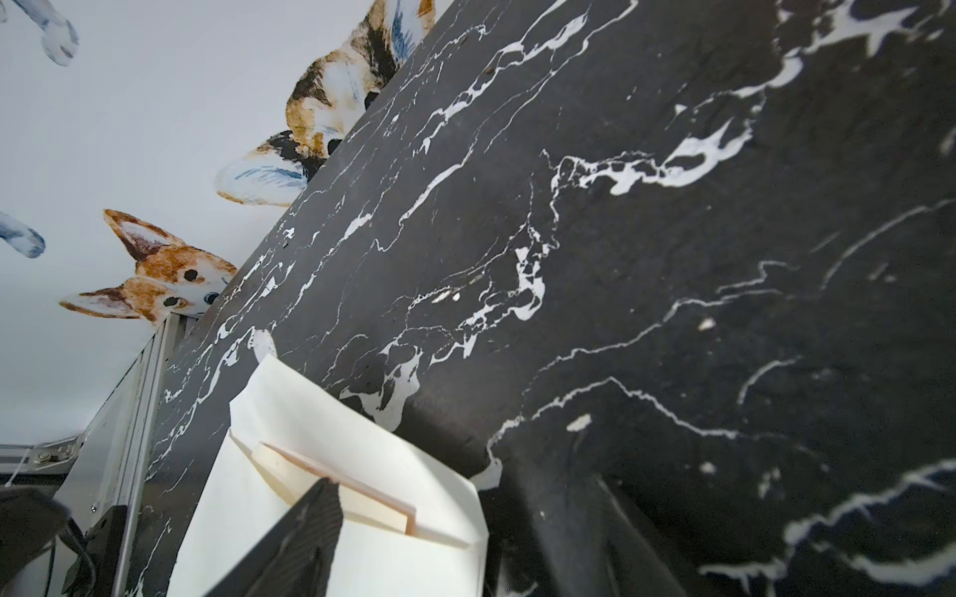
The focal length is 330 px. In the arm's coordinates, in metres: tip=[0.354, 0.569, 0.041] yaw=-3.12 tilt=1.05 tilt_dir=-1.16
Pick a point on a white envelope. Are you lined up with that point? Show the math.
White envelope: at (423, 560)
Where the gripper would land if lowered straight down: (502, 492)
Error right in the picture ≈ -0.030 m
Error up in the picture ≈ -0.020 m
Picture right, in the arm's axes = (cos(yaw), sin(yaw)) = (cos(-3.12), sin(-3.12)) = (-1.000, -0.022)
Picture up, in the arm's axes = (-sin(yaw), cos(yaw)) = (0.022, -1.000)
Move = error right × picture right + error up × picture up = -0.030 × (-1.000, -0.022) + (-0.020) × (0.022, -1.000) = (0.030, 0.021) m
Goal = tip + move = (0.354, 0.569) + (0.030, 0.021) = (0.384, 0.590) m
Length of the move = √(0.030² + 0.021²) = 0.037 m
Lined up (within 0.02 m)? 0.037 ≥ 0.02, so no
